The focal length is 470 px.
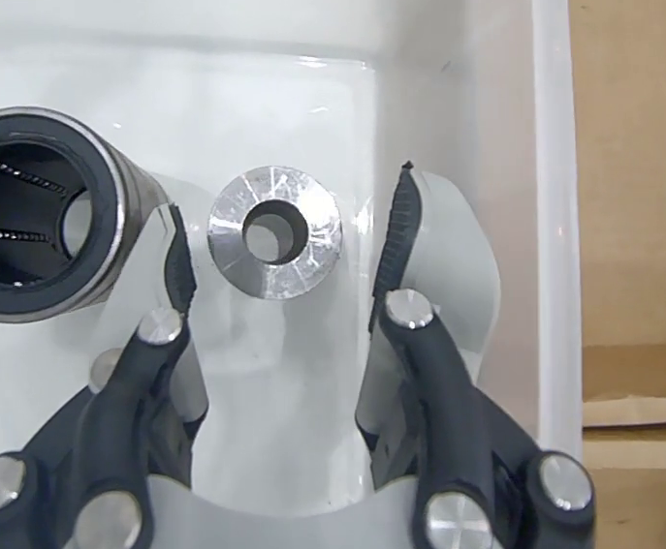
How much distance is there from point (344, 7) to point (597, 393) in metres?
0.144

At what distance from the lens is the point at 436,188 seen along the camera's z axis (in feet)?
0.359

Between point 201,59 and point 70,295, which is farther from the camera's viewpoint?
point 201,59

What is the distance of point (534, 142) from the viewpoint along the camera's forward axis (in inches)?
3.69

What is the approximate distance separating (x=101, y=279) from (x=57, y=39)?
119 mm

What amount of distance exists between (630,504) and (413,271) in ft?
0.583

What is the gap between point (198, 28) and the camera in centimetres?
16.1

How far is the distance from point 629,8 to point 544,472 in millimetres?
220

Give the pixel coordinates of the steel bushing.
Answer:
[275, 247]

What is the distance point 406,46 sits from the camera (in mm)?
161

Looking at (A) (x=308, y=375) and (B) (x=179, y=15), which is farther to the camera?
(A) (x=308, y=375)

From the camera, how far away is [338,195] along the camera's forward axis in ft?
0.607

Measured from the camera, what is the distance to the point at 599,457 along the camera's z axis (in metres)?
0.129

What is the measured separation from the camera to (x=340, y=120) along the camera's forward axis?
183 millimetres

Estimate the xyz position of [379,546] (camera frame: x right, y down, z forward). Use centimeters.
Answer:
(0.6, 3.4, 6.2)

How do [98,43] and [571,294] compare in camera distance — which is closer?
[571,294]

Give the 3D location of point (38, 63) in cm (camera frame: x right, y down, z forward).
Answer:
(-11.6, -8.2, 16.4)

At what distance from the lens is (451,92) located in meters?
0.127
